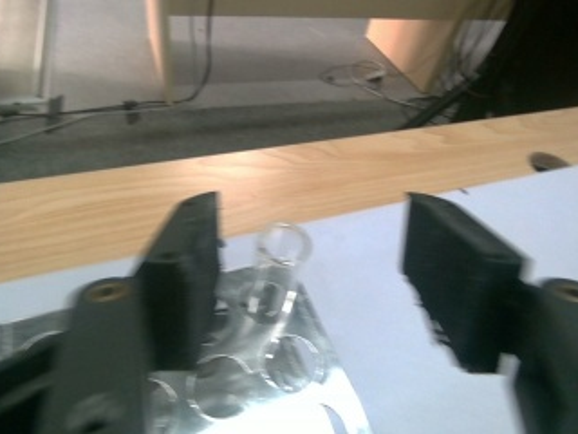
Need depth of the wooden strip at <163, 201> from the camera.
~0.29 m
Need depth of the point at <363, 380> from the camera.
~0.20 m
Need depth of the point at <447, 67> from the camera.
~1.75 m
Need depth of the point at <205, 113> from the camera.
~1.48 m
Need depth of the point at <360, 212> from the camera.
~0.29 m
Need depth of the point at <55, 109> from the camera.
~1.37 m
